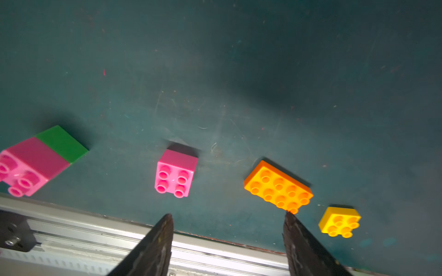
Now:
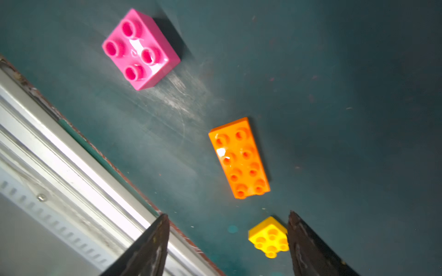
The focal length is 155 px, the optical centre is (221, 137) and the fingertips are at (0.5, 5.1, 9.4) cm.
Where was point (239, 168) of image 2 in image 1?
[281, 195]
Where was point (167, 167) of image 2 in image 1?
[232, 218]
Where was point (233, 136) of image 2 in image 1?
[261, 181]
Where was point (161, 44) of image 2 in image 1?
[183, 166]
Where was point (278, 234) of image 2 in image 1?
[343, 217]
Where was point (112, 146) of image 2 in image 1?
[191, 226]
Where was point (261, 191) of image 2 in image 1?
[306, 200]
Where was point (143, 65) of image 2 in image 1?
[183, 185]
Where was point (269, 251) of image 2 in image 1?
[345, 232]
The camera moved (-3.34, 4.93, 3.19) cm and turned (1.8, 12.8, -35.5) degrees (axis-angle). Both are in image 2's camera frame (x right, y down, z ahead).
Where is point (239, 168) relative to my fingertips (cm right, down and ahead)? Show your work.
In image 1: (281, 195)
Lens distortion: small
Without the rotation = (281, 195) rotated by (-1.8, -12.8, 35.5) degrees = (202, 212)
Disparity in y = 212 - 168 = 44 px
Pixels from centre = 212 - 137 = 75 px
Depth = (focal length × move down - pixels from centre × move ahead) / disparity = (155 × 4.93 - 75 × 3.19) / 44 = (764.15 - 239.25) / 44 = 524.9 / 44 = 11.9 cm
Right of the camera ≈ 1.4 cm
Down from the camera ≈ 2.2 cm
From the fingertips = (right, down, depth) - fingertips = (1.4, 2.2, 11.9) - (0.5, 5.1, 9.4) = (0.9, -2.9, 2.5) cm
Between the fingers? no
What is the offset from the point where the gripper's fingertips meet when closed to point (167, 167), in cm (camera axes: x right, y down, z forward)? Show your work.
In image 1: (232, 218)
Lens distortion: small, but non-square pixels can throw off triangulation
Depth ≈ 14.8 cm
Right of the camera ≈ -5.1 cm
Down from the camera ≈ 2.7 cm
From the fingertips = (right, down, depth) - fingertips = (-5.1, 2.7, 14.8) - (0.5, 5.1, 9.4) = (-5.6, -2.4, 5.4) cm
Between the fingers? no
